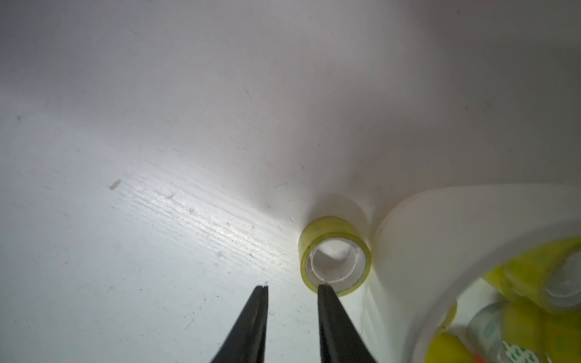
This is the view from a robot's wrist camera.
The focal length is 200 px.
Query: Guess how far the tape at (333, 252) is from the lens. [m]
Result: 0.136
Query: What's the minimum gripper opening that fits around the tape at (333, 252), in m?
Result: 0.041
